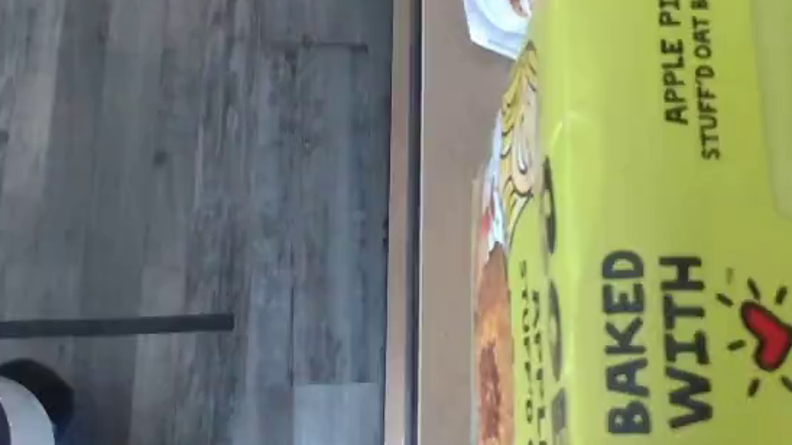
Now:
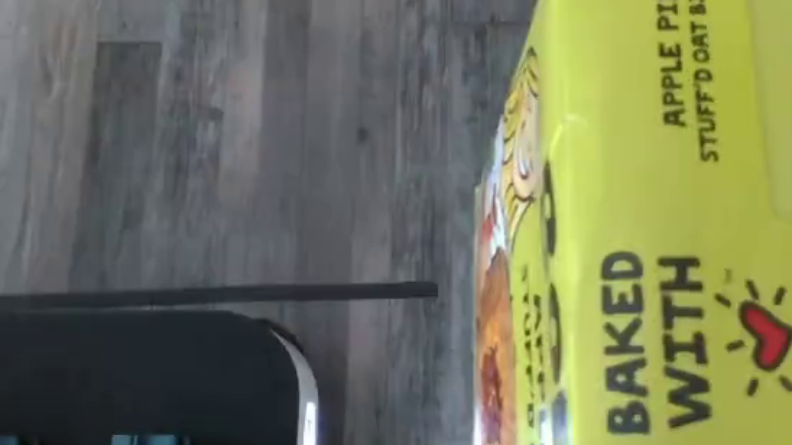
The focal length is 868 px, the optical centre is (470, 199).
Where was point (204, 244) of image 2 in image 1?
out of view
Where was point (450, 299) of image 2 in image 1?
[247, 332]
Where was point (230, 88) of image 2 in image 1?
[17, 108]
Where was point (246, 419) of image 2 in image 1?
out of view
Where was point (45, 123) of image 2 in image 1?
out of view
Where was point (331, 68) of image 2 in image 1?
[129, 88]
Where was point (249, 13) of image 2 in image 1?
[42, 29]
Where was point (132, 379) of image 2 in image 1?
out of view
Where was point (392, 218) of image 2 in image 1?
[188, 247]
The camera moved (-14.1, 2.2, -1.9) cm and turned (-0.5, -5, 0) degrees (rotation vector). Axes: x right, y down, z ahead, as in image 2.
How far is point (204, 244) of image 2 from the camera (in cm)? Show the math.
In image 1: out of view, so can't triangulate
Depth by eye ≈ 103.1 cm
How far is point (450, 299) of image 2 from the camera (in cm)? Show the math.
In image 1: (247, 332)
Lens distortion: small
Without the rotation = (247, 332) rotated by (0.5, 5, 0) degrees = (326, 322)
Shift in x = 326 - 450 = -124 px
Pixels from centre = 326 - 470 = -144 px
Depth = (focal length * move right - pixels from centre * move ahead) / shift = (868 * (-14.1) - (-144) * (-1.9)) / (-124) = (-12238.8 - 273.6) / (-124) = -12512.4 / (-124) = 100.9 cm
